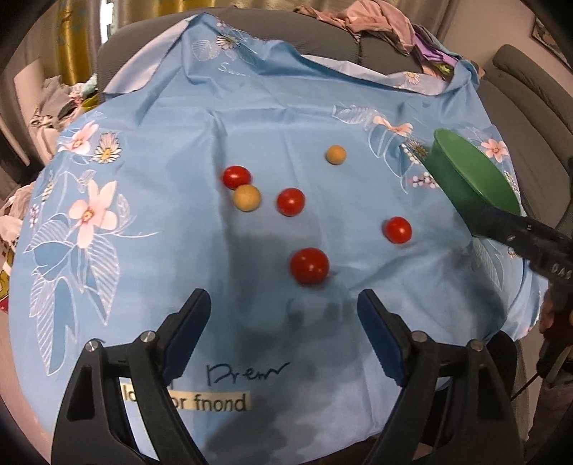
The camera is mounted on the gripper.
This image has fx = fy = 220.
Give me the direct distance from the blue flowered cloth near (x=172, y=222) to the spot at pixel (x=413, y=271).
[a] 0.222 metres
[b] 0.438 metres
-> a
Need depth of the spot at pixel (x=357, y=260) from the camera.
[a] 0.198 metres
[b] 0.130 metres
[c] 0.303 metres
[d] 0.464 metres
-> a
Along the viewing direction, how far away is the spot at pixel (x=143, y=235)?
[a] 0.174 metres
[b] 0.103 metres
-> a
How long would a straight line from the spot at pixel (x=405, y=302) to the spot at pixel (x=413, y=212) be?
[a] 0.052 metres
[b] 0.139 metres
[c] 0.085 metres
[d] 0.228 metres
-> b
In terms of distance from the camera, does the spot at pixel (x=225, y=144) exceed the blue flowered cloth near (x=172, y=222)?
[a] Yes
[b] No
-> a
